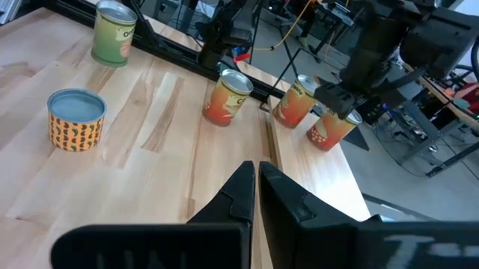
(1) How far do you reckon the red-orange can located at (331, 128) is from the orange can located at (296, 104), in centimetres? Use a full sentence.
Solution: Measured in 3D, the distance from the red-orange can located at (331, 128) to the orange can located at (296, 104) is 9.6 centimetres.
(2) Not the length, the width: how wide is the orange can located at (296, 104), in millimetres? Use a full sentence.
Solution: To grasp the orange can located at (296, 104), the gripper must open about 62 millimetres.
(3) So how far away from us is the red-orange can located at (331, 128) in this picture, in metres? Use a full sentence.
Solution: The distance from the camera to the red-orange can located at (331, 128) is 0.524 metres.
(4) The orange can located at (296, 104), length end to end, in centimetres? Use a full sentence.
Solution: The longest side of the orange can located at (296, 104) is approximately 11.3 centimetres.
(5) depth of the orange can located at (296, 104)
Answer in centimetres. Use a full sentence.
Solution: The z-distance from the camera to the orange can located at (296, 104) is 50.5 centimetres.
